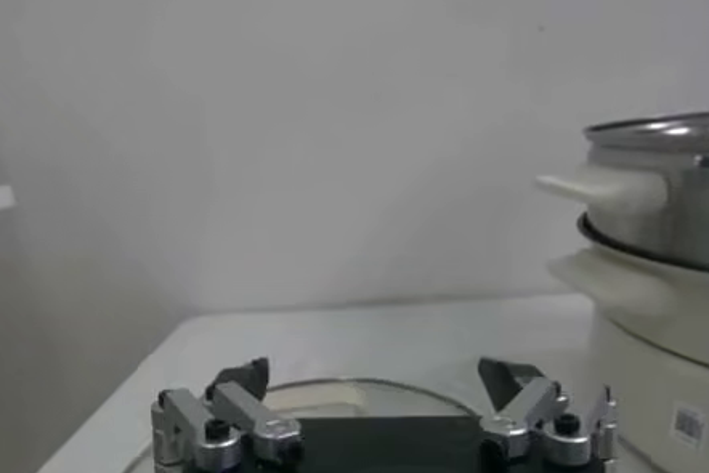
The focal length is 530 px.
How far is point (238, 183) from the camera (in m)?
0.68
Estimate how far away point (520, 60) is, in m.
0.63
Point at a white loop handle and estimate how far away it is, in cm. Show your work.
Pixel: (616, 190)
Edge pixels: (536, 181), (666, 197)
Size in the image = √((666 − 536)² + (197 − 181)²) = 131 px
Actual size ≈ 8.2 cm
Depth = focal length × actual size ÷ size in the image = 530 × 8.2 ÷ 131 = 33.2 cm
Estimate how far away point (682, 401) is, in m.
0.31
